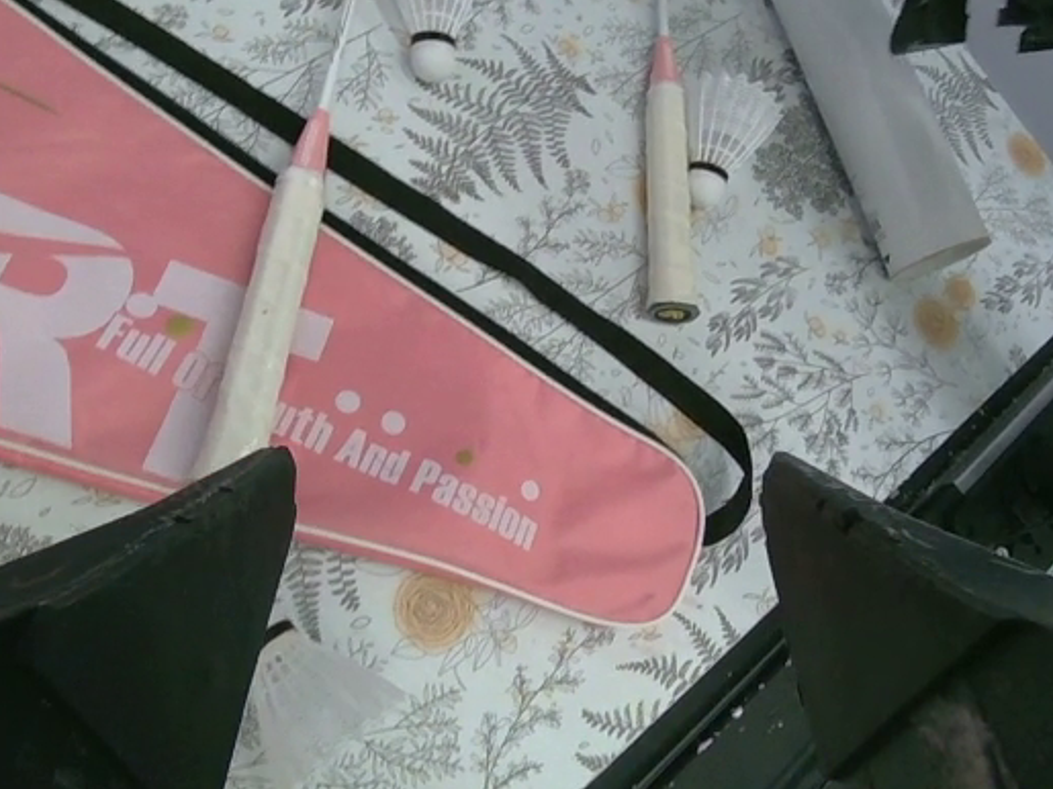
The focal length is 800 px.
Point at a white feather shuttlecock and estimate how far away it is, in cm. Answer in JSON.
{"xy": [730, 109], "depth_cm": 49.4}
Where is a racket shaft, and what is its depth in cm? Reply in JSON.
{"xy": [240, 426], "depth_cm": 34.4}
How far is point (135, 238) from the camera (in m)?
0.380
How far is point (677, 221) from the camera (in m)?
0.482
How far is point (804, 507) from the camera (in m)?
0.125
